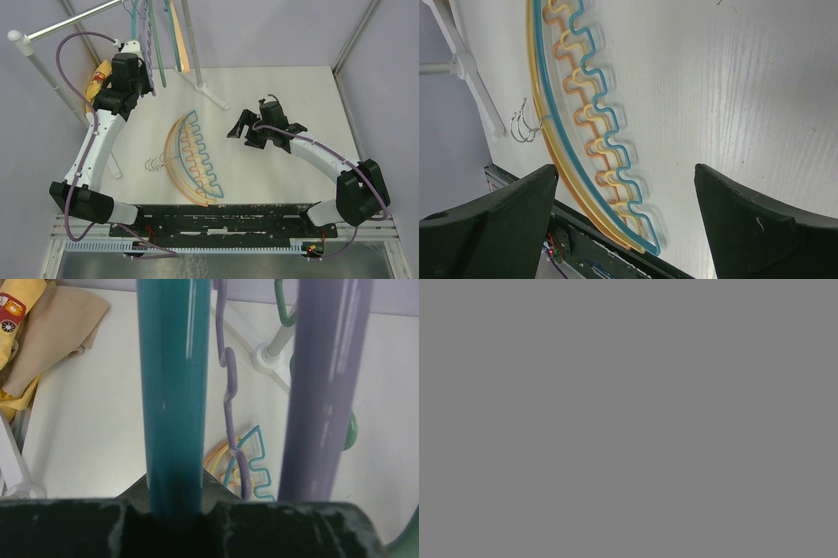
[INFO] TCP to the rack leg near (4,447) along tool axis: 0.159m
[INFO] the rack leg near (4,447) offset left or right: left by 0.306m
